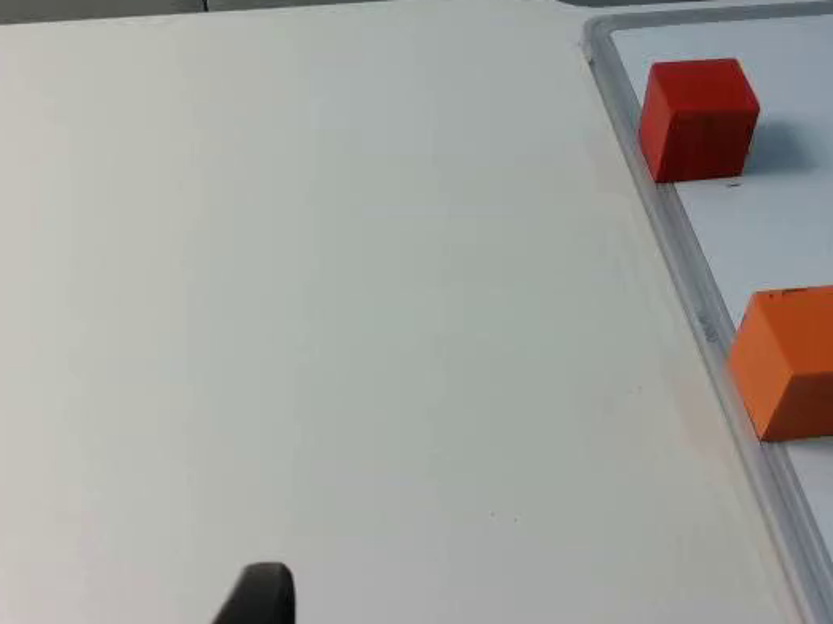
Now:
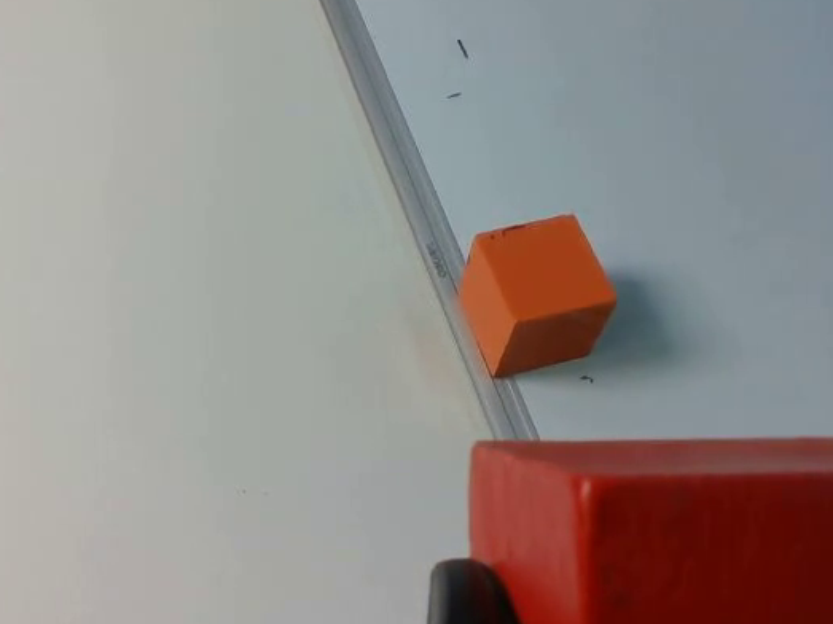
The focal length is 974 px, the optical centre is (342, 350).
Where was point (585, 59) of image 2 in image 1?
out of view
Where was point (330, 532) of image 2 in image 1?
[576, 563]
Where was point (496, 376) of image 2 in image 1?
[764, 439]
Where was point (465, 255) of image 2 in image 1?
[737, 326]
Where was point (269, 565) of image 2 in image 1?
[512, 584]
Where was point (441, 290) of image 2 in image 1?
[710, 356]
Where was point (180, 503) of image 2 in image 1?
[431, 514]
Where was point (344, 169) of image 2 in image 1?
[617, 242]
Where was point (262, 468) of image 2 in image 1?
[512, 495]
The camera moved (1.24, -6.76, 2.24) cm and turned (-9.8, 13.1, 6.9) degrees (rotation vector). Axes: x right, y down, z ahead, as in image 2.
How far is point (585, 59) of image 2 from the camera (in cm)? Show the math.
Match in image 1: out of view, so can't triangulate
Depth ≈ 57.5 cm
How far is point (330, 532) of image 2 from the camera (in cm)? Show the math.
Match in image 1: (576, 563)
Lens distortion: small
With the camera's turn undone = (576, 563) rotated by (9.8, -13.1, -6.9) degrees = (359, 374)
Disparity in y = 374 − 532 = -158 px
Pixels from centre = 374 − 350 = 24 px
Depth = (focal length × move down − pixels from centre × move ahead) / disparity = (974 × (-6.76) − 24 × 2.24) / (-158) = (-6584.24 − 53.76) / (-158) = -6638 / (-158) = 42.0 cm
